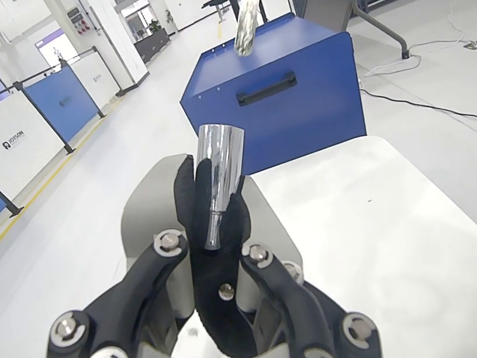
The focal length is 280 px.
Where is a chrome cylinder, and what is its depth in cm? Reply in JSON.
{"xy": [219, 174], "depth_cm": 10.8}
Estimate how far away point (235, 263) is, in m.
0.11
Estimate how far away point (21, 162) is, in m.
3.47
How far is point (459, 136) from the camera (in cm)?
133.5
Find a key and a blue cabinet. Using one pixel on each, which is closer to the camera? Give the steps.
Key: pixel (246, 13), depth ≈ 11.1 cm
Blue cabinet: pixel (280, 103), depth ≈ 66.7 cm
Depths: 11.1 < 66.7
Answer: key
